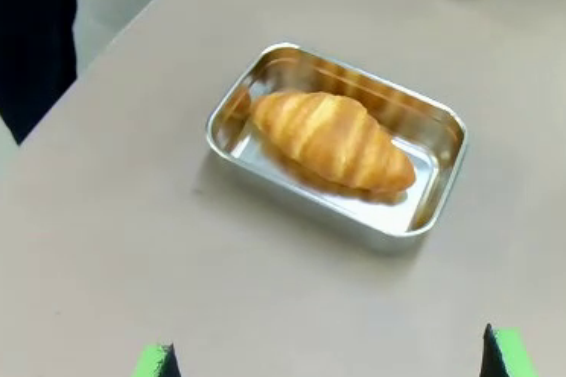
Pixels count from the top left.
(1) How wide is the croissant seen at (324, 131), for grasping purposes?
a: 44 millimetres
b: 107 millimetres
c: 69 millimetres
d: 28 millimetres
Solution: c
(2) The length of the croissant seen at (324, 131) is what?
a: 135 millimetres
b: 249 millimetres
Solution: a
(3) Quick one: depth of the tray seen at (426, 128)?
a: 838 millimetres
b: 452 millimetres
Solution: b
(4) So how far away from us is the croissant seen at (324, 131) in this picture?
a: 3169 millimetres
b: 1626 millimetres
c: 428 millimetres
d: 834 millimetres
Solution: c
